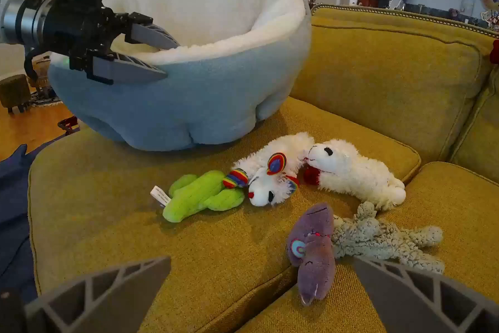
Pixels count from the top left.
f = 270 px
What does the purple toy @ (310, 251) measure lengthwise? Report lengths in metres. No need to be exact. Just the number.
0.10

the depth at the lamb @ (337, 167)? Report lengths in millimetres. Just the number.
390

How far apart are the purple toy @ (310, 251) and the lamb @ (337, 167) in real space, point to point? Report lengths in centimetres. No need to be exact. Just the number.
16

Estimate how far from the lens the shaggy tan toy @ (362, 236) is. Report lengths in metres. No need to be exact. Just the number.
0.30

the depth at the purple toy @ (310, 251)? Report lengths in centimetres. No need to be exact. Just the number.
28

